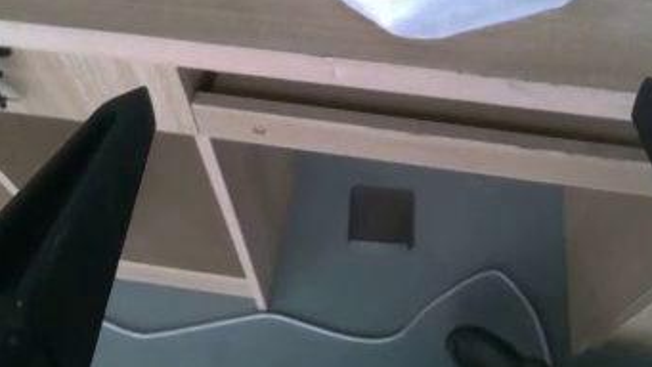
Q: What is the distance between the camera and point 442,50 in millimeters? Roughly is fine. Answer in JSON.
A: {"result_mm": 416}
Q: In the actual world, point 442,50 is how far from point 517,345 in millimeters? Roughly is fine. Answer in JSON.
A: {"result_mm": 733}
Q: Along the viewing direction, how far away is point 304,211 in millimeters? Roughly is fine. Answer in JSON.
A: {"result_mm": 1136}
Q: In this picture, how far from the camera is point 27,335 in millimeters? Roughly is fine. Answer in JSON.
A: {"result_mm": 83}
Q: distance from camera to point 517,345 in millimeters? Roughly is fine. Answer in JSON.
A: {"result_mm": 1022}
